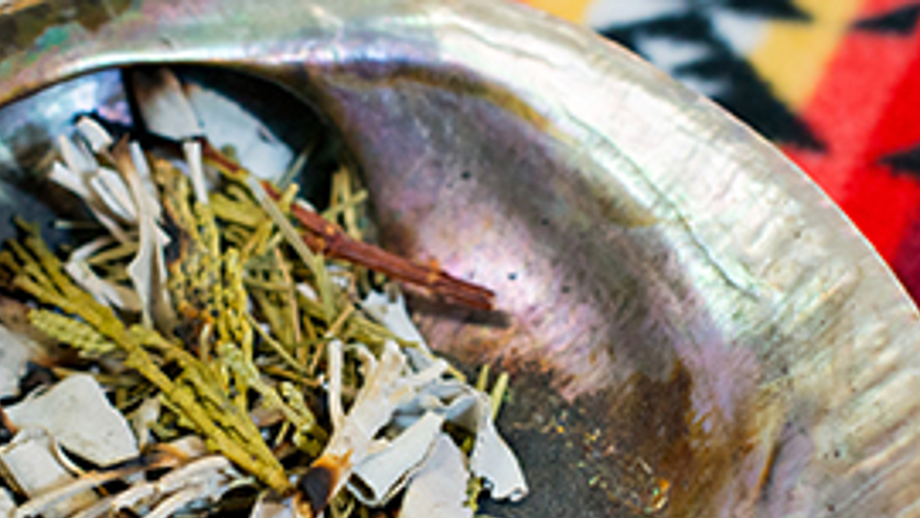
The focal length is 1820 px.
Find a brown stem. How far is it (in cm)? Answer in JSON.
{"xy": [373, 253], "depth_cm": 19.8}
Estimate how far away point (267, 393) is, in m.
0.18
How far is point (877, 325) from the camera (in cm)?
16.6
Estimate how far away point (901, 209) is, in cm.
24.4
